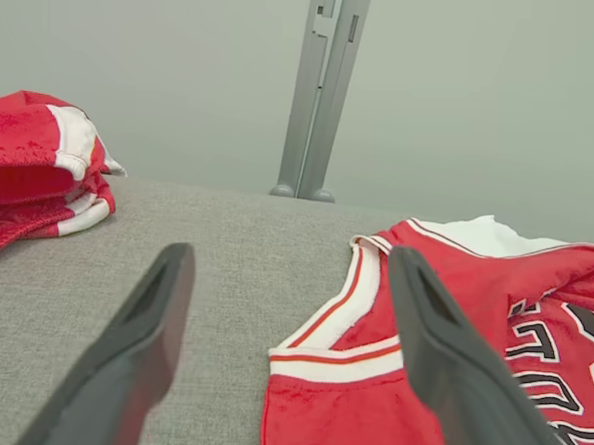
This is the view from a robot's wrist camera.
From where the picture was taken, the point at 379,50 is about 68.1 cm away.
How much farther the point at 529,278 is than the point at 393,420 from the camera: 7.4 cm.
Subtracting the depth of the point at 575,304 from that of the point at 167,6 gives 30.8 cm.
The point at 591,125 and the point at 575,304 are 55.2 cm apart.
